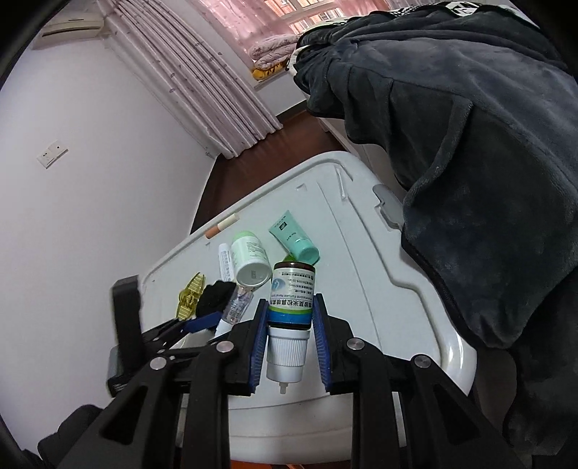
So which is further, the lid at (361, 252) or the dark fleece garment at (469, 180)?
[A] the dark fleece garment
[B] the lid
[B] the lid

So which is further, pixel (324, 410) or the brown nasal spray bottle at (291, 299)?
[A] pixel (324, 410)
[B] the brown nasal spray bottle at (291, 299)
[A] pixel (324, 410)

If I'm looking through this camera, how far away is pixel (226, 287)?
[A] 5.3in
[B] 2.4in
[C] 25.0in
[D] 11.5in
[D] 11.5in

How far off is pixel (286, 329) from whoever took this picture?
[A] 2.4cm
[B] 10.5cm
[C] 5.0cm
[B] 10.5cm

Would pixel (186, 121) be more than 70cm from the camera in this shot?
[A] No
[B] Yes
[B] Yes

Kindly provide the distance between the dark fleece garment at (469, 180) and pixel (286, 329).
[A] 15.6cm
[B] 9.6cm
[A] 15.6cm

